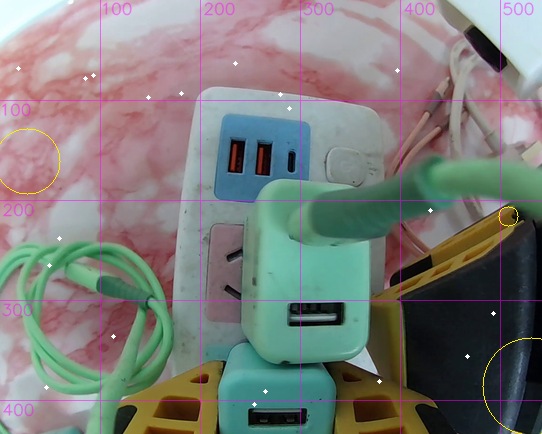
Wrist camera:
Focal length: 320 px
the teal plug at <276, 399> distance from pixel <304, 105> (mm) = 104
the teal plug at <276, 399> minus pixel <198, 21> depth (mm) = -98
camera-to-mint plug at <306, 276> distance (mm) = 66
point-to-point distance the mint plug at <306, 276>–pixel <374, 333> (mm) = 39
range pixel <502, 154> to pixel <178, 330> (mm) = 194
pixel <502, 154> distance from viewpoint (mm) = 150
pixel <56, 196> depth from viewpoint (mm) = 130
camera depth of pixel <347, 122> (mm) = 122
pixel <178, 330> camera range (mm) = 101
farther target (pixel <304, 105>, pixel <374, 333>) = pixel <304, 105>
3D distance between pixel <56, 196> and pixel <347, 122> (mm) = 141
